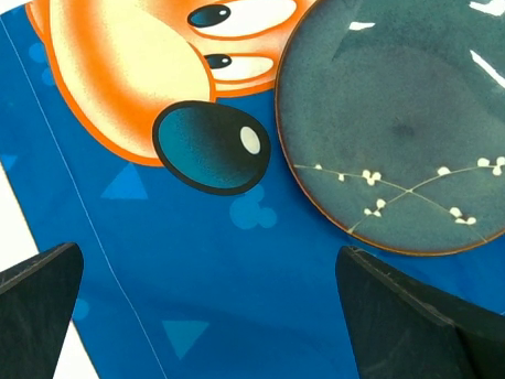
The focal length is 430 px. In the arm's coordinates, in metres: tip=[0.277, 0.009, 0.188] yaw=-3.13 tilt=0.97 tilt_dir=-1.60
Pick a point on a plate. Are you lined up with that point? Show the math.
Plate: at (422, 109)
Spot straight below the gripper: (203, 248)
Gap right in the image ≈ 0.165 m
Gap up in the image ≈ 0.104 m
Image right, in the arm's axes = (cos(yaw), sin(yaw)) = (cos(-3.13), sin(-3.13)) = (-1.000, -0.012)
Image up, in the arm's axes = (-sin(yaw), cos(yaw)) = (0.012, -1.000)
Move = gap right × image right + gap up × image up = 0.165 × (-1.000, -0.012) + 0.104 × (0.012, -1.000) = (-0.164, -0.106) m
New position = tip + move = (0.277, 0.009) + (-0.164, -0.106) = (0.113, -0.097) m
Length of the move = √((-0.164)² + (-0.106)²) = 0.195 m
Lined up (within 0.02 m)? 0.195 ≥ 0.02, so no
